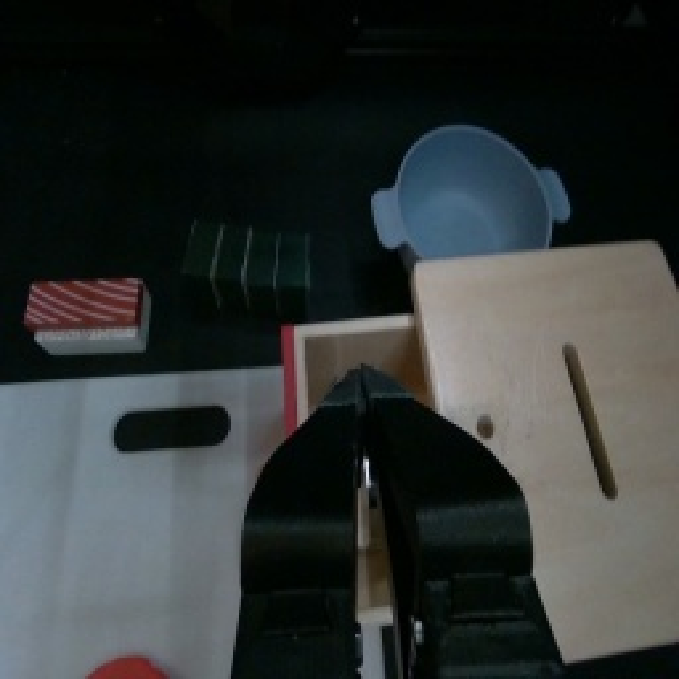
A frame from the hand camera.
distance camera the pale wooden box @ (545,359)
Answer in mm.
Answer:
~209 mm
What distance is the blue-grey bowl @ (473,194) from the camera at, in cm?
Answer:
~35.9 cm
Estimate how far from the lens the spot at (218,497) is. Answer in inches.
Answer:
~11.4 in
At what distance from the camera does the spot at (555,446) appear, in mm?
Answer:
~196 mm
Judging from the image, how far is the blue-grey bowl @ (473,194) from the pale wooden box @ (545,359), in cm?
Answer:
~18.1 cm
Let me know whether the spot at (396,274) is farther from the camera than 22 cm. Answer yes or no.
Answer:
yes
